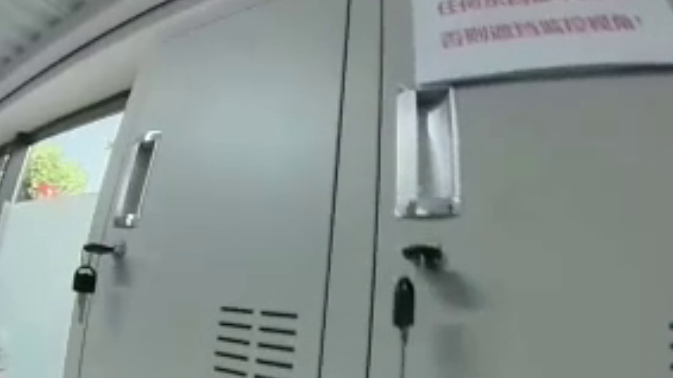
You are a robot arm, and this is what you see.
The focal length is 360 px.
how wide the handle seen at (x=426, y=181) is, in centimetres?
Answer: approx. 4.0 centimetres
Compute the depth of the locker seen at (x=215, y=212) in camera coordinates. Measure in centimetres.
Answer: approx. 29.5 centimetres
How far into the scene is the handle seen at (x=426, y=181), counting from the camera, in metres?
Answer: approx. 0.229 metres
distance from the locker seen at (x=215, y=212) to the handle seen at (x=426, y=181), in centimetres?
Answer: approx. 17.2 centimetres
